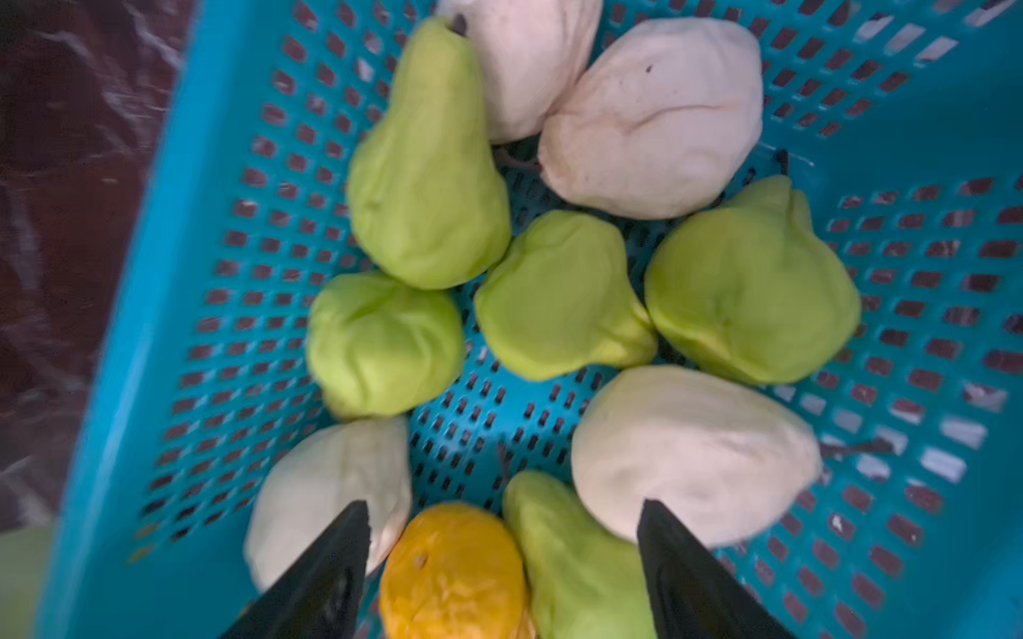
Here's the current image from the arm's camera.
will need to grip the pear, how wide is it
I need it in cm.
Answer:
~6.6 centimetres
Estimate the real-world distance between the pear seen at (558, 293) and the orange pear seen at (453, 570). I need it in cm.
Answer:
~12.7 centimetres
